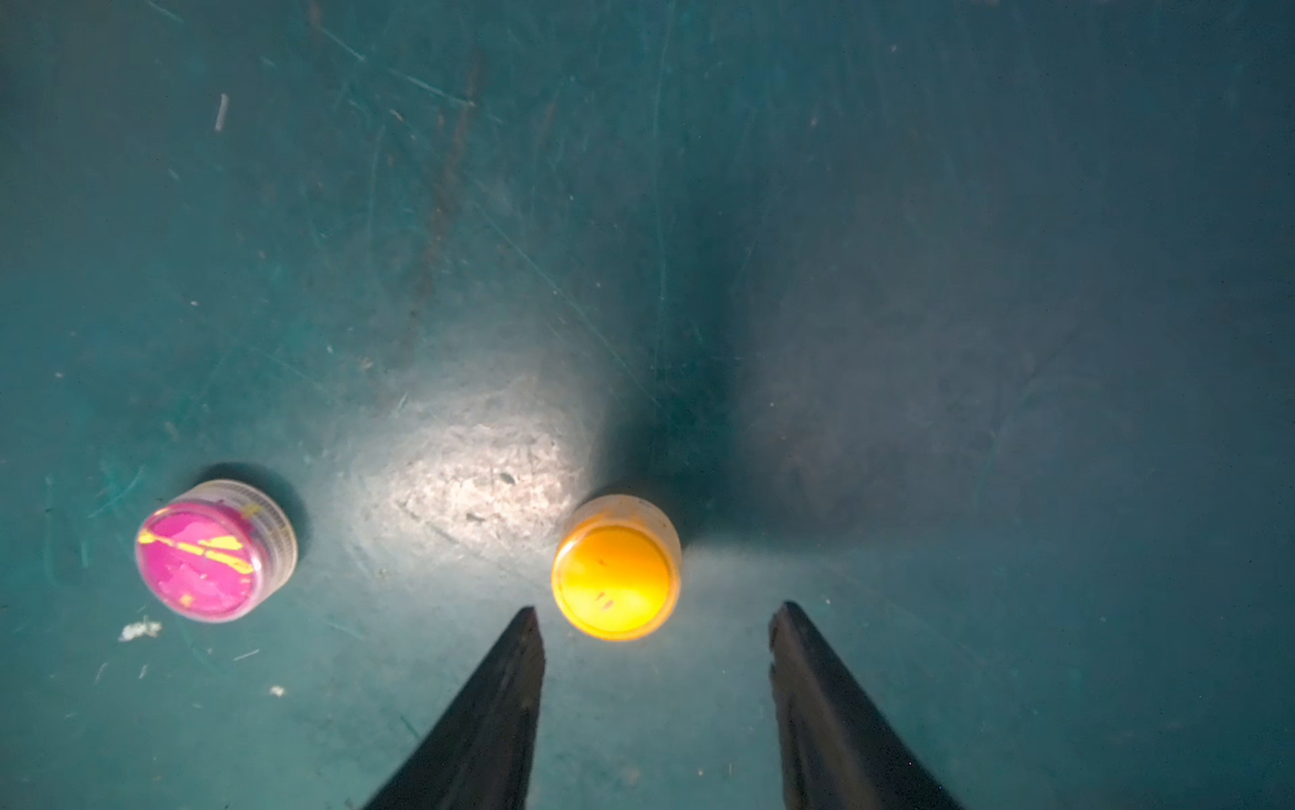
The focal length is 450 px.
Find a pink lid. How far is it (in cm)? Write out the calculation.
Location: (199, 558)
Edges: (136, 556), (264, 565)
Apparent span = sqrt((264 - 136)^2 + (565 - 556)^2) = 128 px
Real span ≈ 3.2 cm
Distance = focal length * real span / apparent span = 450 * 3.2 / 128 = 11.2 cm
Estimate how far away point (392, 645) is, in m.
0.135
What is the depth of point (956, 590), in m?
0.128
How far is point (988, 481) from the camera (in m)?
0.121
